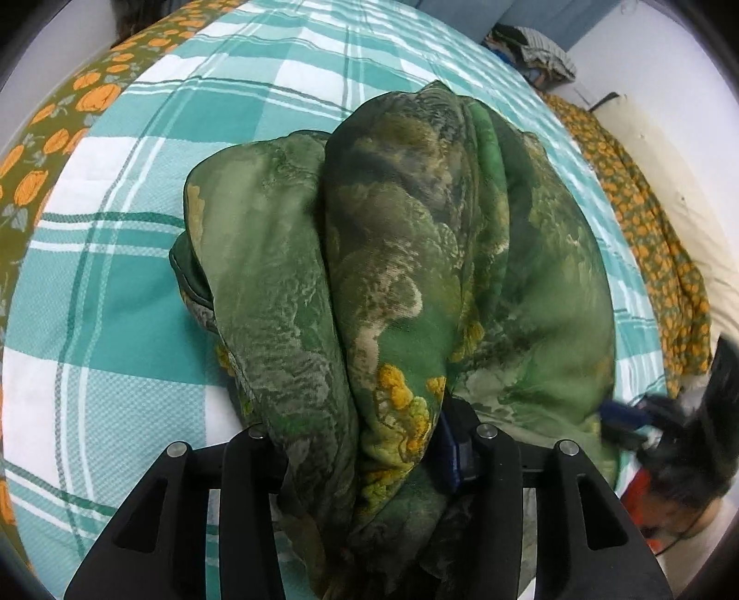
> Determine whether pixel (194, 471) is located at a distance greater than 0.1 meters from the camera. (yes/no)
No
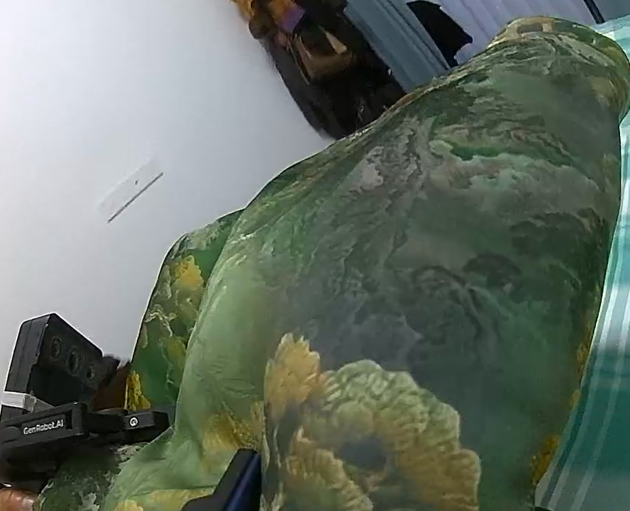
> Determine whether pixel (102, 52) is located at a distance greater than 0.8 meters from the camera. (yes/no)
Yes
